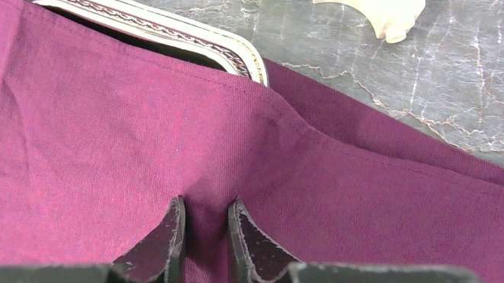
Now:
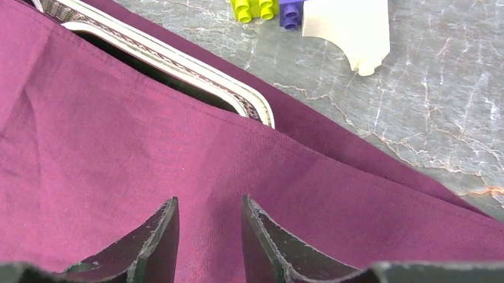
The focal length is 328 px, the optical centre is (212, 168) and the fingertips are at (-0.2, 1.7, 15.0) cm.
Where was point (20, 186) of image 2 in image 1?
[10, 187]
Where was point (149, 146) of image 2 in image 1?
[136, 126]
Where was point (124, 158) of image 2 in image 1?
[111, 143]
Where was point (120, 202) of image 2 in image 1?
[109, 195]
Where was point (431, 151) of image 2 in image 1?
[489, 130]
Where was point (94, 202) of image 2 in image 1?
[83, 198]
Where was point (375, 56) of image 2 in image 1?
[407, 15]
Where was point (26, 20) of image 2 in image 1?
[0, 5]
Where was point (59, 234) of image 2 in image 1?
[53, 236]
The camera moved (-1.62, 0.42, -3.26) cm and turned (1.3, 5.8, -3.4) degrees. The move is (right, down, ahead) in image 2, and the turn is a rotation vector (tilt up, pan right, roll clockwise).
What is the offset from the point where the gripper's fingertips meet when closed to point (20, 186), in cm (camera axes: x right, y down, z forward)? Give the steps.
In image 1: (10, 187)
Lens distortion: small
With the camera's turn undone = (10, 187) rotated by (-1.3, -5.8, 3.4) degrees = (-40, 182)
Disparity in x = -40 - 20 = -60 px
Pixels from centre = -40 - 212 = -252 px
Depth = (focal length × move right - pixels from centre × move ahead) / disparity = (328 × (-1.62) - (-252) × (-3.26)) / (-60) = (-531.36 - 821.52) / (-60) = -1352.88 / (-60) = 22.5 cm
Right of the camera = (x - centre x) × depth / focal length = (20 - 212) × 22.5 / 328 = -13.2 cm
Down from the camera = (y - centre y) × depth / focal length = (186 - 168) × 22.5 / 328 = 1.2 cm
Offset = (right, down, depth) - fingertips = (-13.2, 1.2, 22.5) - (-0.2, 1.7, 15.0) = (-13.0, -0.5, 7.5) cm
Between the fingers? no
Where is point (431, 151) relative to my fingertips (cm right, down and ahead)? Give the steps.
In image 1: (489, 130)
Lens distortion: small
With the camera's turn undone = (489, 130) rotated by (-1.3, -5.8, 3.4) degrees = (437, 154)
Disparity in x = 437 - 431 = 6 px, too small to triangulate
Depth ≈ 21.2 cm
Right of the camera = (x - centre x) × depth / focal length = (431 - 212) × 21.2 / 328 = 14.2 cm
Down from the camera = (y - centre y) × depth / focal length = (151 - 168) × 21.2 / 328 = -1.1 cm
Offset = (right, down, depth) - fingertips = (14.2, -1.1, 21.2) - (-0.2, 1.7, 15.0) = (14.4, -2.8, 6.2) cm
Between the fingers? no
